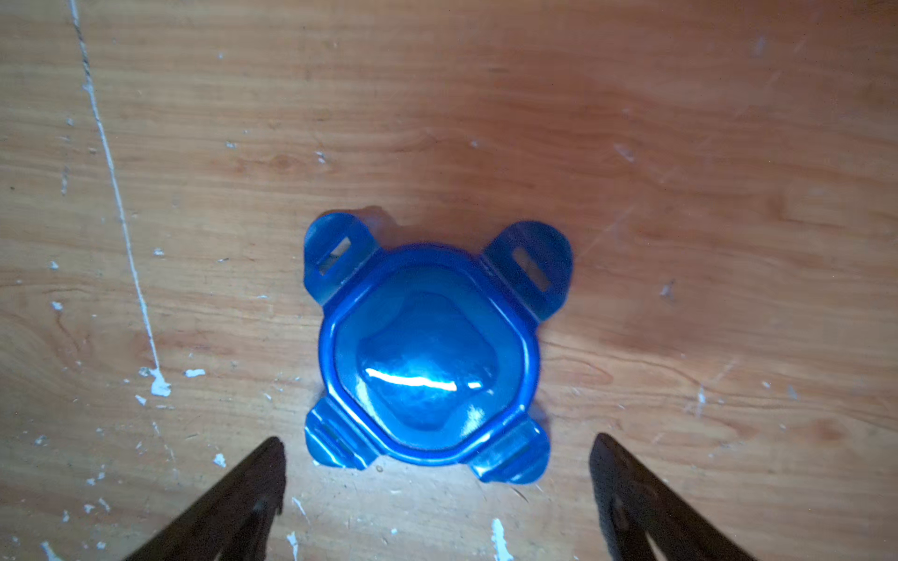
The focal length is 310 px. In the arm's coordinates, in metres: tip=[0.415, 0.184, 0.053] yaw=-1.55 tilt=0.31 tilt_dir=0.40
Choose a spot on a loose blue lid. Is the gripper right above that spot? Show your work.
Loose blue lid: at (427, 359)
Spot straight below the gripper: (449, 401)
Error right in the image ≈ -0.009 m
Error up in the image ≈ 0.016 m
Image right, in the arm's axes = (cos(yaw), sin(yaw)) = (cos(-1.55), sin(-1.55)) = (0.021, -1.000)
Image up, in the arm's axes = (-sin(yaw), cos(yaw)) = (1.000, 0.021)
Move = error right × image right + error up × image up = -0.009 × (0.021, -1.000) + 0.016 × (1.000, 0.021) = (0.016, 0.009) m
Target = tip + move = (0.415, 0.184) + (0.016, 0.009) = (0.431, 0.193) m
Distance to move = √(0.016² + 0.009²) = 0.018 m
Lined up (within 0.02 m)? 0.018 < 0.02, so yes
